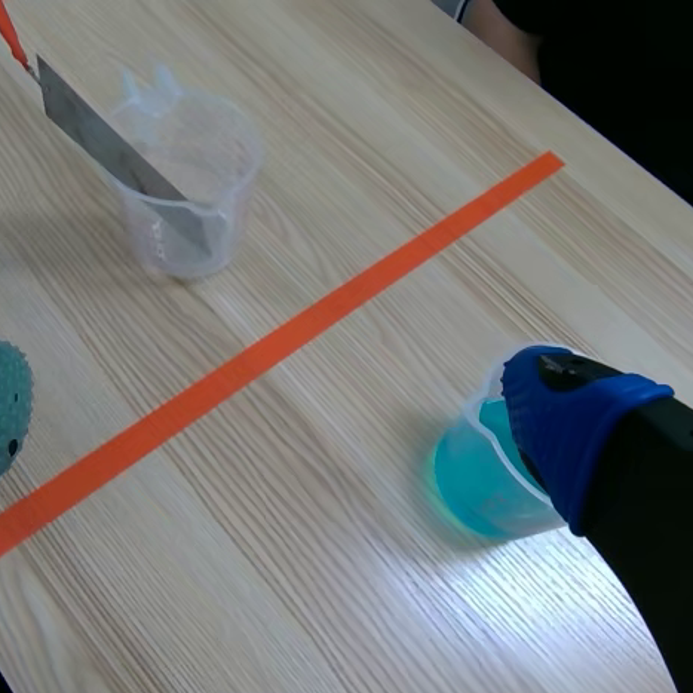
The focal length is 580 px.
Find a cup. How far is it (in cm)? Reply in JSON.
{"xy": [192, 134], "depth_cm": 36.7}
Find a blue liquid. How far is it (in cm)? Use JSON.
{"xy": [485, 497], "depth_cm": 30.2}
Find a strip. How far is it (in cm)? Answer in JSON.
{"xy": [27, 515], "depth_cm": 30.9}
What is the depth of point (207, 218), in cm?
32.6
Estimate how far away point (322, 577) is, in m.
0.318
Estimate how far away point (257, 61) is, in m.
0.509
